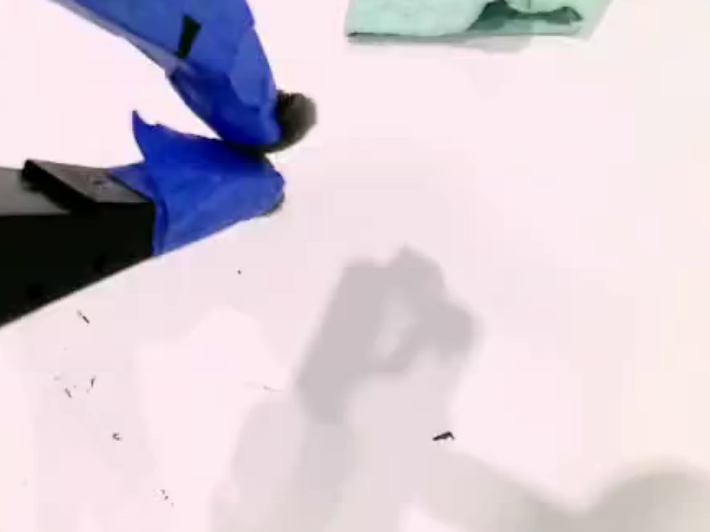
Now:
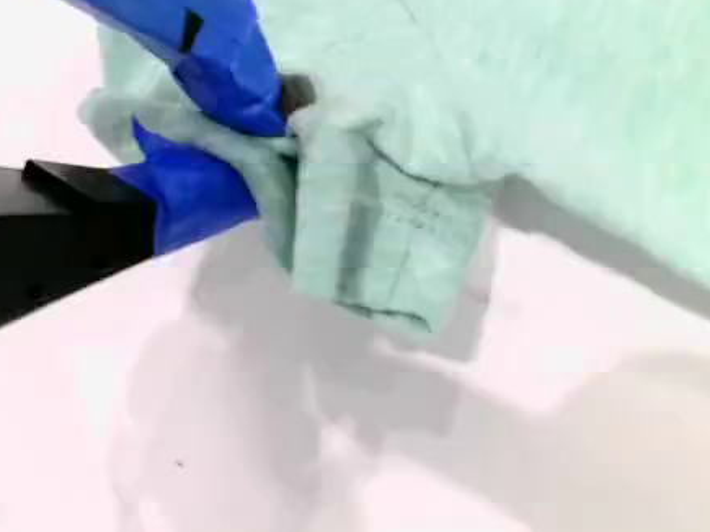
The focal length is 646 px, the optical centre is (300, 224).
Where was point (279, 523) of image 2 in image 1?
[312, 312]
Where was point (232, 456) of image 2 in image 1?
[284, 271]
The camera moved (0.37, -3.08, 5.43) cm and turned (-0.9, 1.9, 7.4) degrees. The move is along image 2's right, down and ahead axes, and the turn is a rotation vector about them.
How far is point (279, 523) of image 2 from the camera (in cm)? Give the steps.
Match in image 1: (312, 312)
Lens distortion: small
Without the rotation = (312, 312) rotated by (0.9, -1.9, -7.4) degrees = (301, 301)
Parallax in y = 301 - 523 = -222 px
Pixels from centre = 301 - 224 = 77 px
Depth = (focal length * move down - pixels from centre * move ahead) / parallax = (646 * (-3.08) - 77 * 5.43) / (-222) = (-1989.68 - 418.11) / (-222) = -2407.79 / (-222) = 10.8 cm
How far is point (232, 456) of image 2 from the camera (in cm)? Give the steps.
Match in image 1: (284, 271)
Lens distortion: small
Without the rotation = (284, 271) rotated by (0.9, -1.9, -7.4) degrees = (268, 264)
Parallax in y = 264 - 456 = -192 px
Pixels from centre = 264 - 224 = 40 px
Depth = (focal length * move down - pixels from centre * move ahead) / parallax = (646 * (-3.08) - 40 * 5.43) / (-192) = (-1989.68 - 217.2) / (-192) = -2206.88 / (-192) = 11.5 cm
